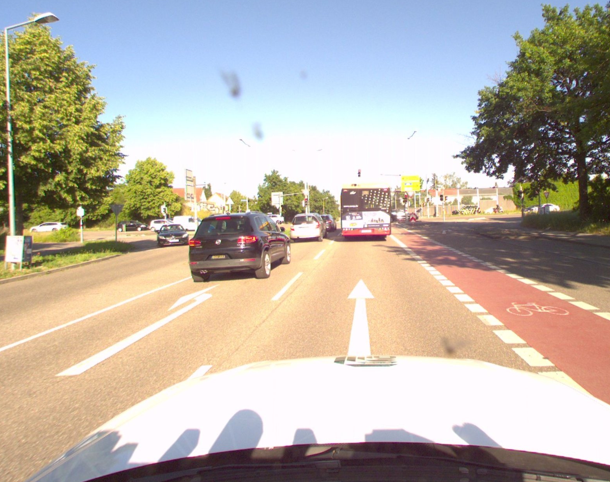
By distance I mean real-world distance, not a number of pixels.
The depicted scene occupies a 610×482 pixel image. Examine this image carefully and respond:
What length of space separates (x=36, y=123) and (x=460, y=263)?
49.4 feet

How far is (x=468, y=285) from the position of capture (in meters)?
7.47

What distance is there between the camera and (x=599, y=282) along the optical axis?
7.12 m

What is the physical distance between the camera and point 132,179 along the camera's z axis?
69422mm

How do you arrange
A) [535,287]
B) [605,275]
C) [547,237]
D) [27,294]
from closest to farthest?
[535,287], [605,275], [27,294], [547,237]

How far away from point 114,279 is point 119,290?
2446 mm

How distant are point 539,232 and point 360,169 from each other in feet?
76.0

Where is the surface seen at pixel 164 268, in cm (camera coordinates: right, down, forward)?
(-459, 88, 1370)

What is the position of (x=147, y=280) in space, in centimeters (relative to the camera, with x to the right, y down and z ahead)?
(-411, 102, 1105)

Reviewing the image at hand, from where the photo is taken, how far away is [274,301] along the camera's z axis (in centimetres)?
697

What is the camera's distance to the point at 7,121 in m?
14.3

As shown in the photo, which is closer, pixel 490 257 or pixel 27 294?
pixel 27 294

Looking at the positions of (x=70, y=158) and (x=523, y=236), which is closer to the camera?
(x=70, y=158)

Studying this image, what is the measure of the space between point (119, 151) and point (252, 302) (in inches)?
518

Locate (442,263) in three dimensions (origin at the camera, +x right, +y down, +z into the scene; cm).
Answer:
(406, 66, 1068)

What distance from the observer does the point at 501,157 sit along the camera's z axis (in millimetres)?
22195

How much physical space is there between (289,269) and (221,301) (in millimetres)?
3823

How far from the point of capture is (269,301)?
701cm

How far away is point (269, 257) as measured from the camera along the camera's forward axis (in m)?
9.97

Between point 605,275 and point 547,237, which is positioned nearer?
point 605,275

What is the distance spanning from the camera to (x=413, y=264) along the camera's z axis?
10.6 m

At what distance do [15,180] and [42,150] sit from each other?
416cm

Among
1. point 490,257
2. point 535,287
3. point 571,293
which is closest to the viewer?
point 571,293
